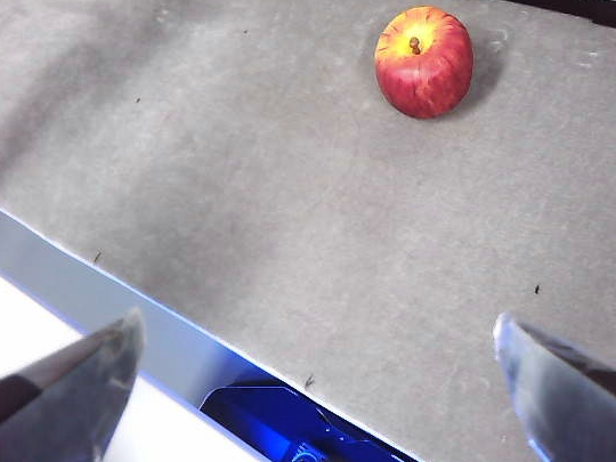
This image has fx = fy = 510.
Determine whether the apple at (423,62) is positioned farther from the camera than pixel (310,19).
No.
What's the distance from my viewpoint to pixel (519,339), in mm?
120 millimetres.
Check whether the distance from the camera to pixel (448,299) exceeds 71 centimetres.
No.
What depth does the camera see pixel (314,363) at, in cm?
35.9 centimetres.
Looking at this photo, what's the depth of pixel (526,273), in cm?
33.6 centimetres.
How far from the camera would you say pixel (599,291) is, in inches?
12.5 inches.
